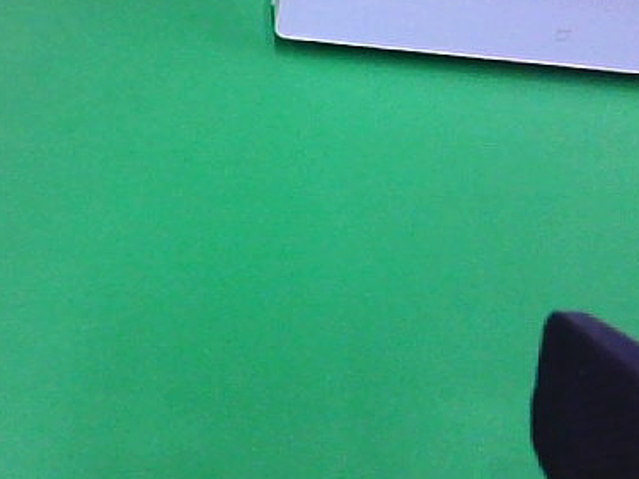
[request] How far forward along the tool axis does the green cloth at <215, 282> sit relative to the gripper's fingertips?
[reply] 27.3 cm.
